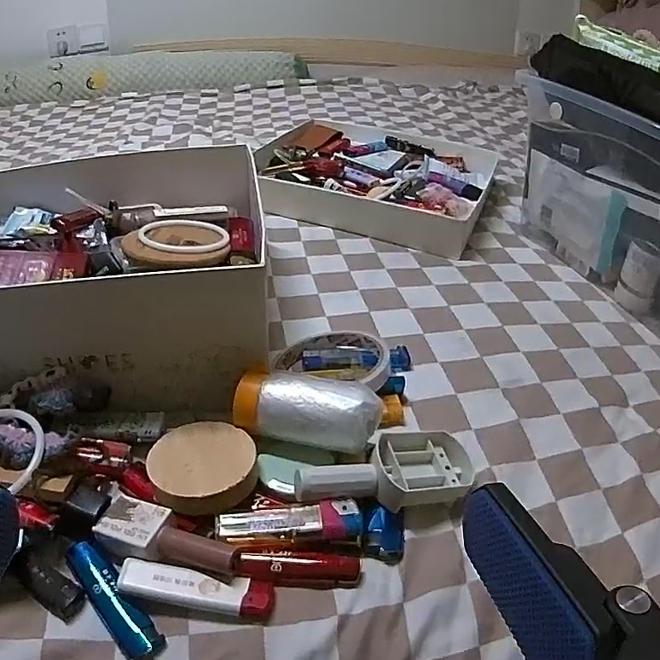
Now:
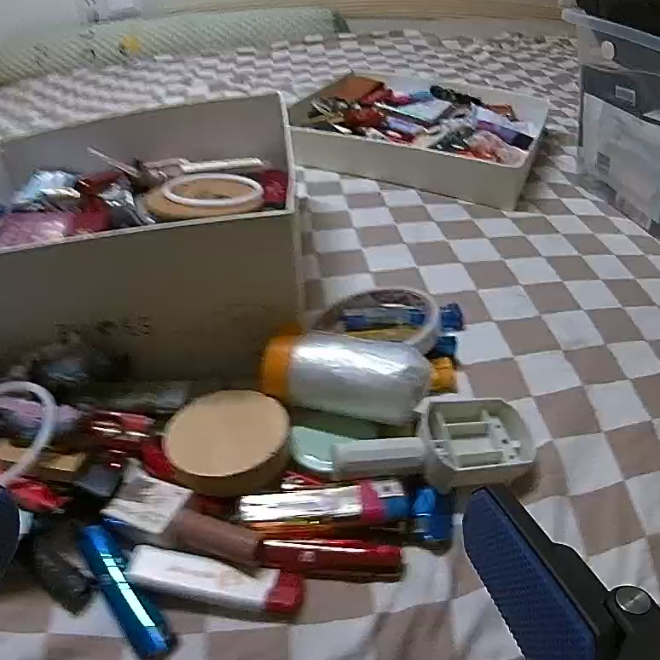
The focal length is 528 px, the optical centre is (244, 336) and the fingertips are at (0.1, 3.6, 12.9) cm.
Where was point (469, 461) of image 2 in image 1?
[416, 484]
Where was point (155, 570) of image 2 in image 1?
[141, 579]
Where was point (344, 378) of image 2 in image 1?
[306, 413]
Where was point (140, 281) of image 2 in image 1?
[122, 322]
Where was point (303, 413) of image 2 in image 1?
[269, 443]
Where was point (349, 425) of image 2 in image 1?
[309, 453]
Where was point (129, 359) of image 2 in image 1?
[110, 392]
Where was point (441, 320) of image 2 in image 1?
[390, 361]
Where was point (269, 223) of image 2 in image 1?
[244, 275]
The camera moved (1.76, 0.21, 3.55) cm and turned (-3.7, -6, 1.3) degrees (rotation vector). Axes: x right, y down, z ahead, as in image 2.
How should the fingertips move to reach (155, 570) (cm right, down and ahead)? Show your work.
Same point in image 1: (141, 579)
Lens distortion: large, but it mostly cancels out here
With the camera's turn undone = (141, 579) rotated by (3.7, 6, -1.3) degrees = (204, 537)
Shift in x = 204 - 155 = 49 px
Pixels from centre = 204 - 244 = -40 px
Depth = (focal length * move right - pixels from centre * move ahead) / shift = (528 * 1.76 - (-40) * 3.55) / 49 = (929.28 - (-142)) / 49 = 1071.28 / 49 = 21.9 cm
Right of the camera: about -4.0 cm
Down from the camera: about 10.5 cm
Offset = (right, down, depth) - fingertips = (-4.0, 10.5, 21.9) - (0.1, 3.6, 12.9) = (-4.1, 6.9, 9.0) cm
Would the fingertips close on that exact spot? no
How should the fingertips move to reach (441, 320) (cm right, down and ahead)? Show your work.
Same point in image 1: (390, 361)
Lens distortion: too large to triangulate
Depth by eye: about 34.4 cm
Right of the camera: about 13.5 cm
Down from the camera: about -1.1 cm
Offset = (right, down, depth) - fingertips = (13.5, -1.1, 34.4) - (0.1, 3.6, 12.9) = (13.4, -4.7, 21.5) cm
Would the fingertips close on that exact spot? no
